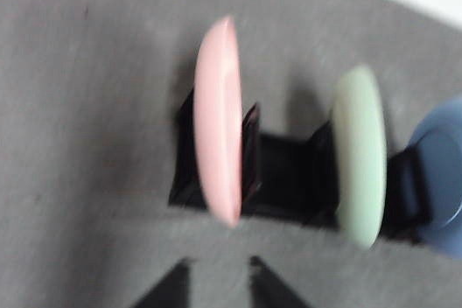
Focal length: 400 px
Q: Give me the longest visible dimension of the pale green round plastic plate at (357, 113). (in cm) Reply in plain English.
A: It's 18.0 centimetres long.
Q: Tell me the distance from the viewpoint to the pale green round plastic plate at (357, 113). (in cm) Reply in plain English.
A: Estimated at 37.2 centimetres.
